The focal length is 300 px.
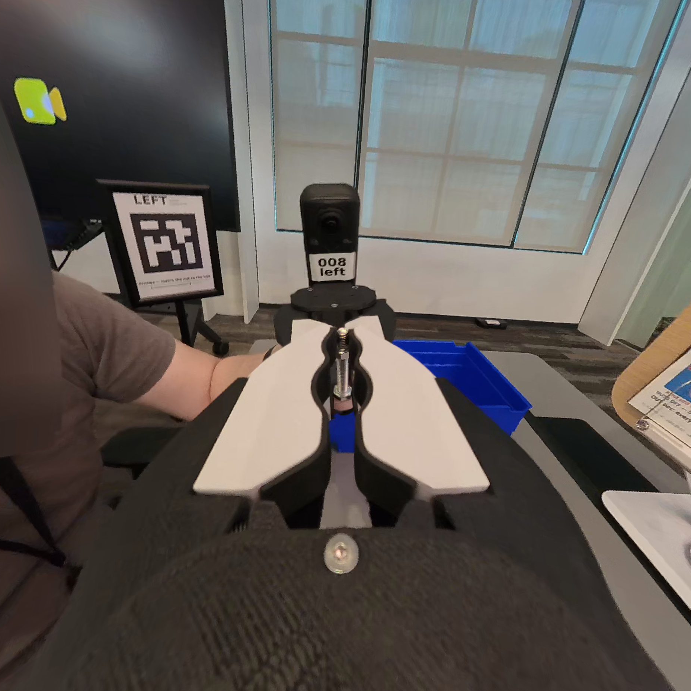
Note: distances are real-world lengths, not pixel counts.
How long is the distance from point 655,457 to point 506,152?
9.556 ft

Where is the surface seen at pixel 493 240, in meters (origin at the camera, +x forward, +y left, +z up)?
(2.883, -1.423, 1.016)

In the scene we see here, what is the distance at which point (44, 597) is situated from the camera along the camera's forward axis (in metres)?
0.30

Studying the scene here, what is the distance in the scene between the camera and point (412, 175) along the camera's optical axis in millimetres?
2644

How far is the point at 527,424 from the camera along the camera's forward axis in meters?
0.55

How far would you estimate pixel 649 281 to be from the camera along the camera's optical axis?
275.2 centimetres

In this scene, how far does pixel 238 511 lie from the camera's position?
60 millimetres

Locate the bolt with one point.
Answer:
[342, 370]

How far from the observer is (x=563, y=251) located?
2.92 meters

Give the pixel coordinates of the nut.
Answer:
(341, 348)

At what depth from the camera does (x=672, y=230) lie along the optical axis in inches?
101.24

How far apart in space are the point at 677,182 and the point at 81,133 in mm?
3817

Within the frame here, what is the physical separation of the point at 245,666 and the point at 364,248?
116.43 inches

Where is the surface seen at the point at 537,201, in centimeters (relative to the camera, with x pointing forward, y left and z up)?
(273.6, -175.7, 131.9)

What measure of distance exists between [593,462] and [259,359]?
0.55m

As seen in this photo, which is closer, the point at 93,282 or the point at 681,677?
the point at 681,677

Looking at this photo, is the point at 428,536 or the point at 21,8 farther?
the point at 21,8

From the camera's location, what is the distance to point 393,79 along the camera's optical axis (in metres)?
2.35

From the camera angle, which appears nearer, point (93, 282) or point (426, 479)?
point (426, 479)
